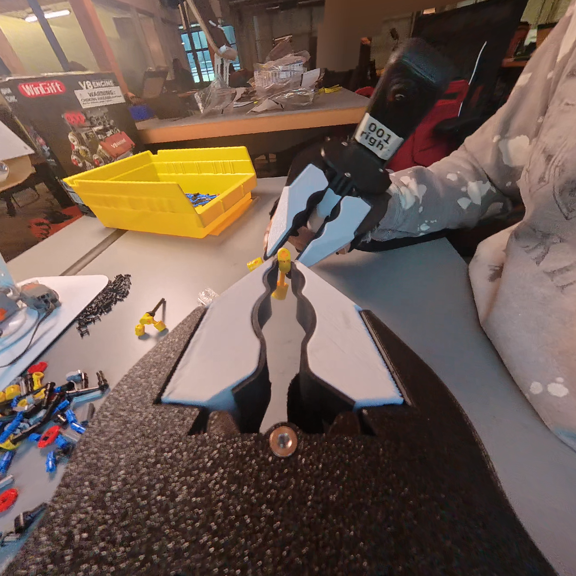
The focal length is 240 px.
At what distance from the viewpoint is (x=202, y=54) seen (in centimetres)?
444.9

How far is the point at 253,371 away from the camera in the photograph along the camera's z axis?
2.81 inches

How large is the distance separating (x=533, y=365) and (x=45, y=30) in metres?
2.655

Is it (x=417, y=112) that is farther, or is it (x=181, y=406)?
(x=417, y=112)

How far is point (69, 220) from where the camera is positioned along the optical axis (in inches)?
68.92

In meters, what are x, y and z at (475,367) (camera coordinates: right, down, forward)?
(0.163, 0.069, 0.209)

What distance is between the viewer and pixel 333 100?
753 mm

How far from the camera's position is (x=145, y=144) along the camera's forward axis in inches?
25.83

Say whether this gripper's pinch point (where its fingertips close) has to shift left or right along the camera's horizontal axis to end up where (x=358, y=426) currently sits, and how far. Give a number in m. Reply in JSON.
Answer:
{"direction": "right", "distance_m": 0.017}

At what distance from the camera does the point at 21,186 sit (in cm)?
143.9

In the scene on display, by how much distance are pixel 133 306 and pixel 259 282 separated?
0.279 meters

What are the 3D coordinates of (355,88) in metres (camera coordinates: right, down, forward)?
(0.768, -2.280, 2.767)

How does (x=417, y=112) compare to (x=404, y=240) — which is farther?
(x=404, y=240)

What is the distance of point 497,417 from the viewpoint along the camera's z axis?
0.179m

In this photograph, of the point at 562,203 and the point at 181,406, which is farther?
the point at 562,203

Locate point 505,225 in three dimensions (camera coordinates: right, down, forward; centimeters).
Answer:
(30.7, -8.9, 34.2)

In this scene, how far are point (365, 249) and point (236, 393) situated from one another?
0.327 metres

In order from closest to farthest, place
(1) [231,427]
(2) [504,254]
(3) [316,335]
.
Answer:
(1) [231,427], (3) [316,335], (2) [504,254]

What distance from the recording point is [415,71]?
16.3 cm

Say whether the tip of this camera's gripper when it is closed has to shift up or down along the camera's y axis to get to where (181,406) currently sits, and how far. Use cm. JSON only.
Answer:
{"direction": "down", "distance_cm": 4.5}

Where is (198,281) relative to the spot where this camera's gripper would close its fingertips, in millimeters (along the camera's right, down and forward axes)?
(-128, 5, 192)

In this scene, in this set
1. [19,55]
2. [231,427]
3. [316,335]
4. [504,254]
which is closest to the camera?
[231,427]

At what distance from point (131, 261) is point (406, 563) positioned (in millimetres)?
469

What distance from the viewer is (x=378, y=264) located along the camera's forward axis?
0.333 meters

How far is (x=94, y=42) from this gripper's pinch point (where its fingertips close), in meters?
4.707

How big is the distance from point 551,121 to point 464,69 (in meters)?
1.153

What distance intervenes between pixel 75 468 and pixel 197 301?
270mm
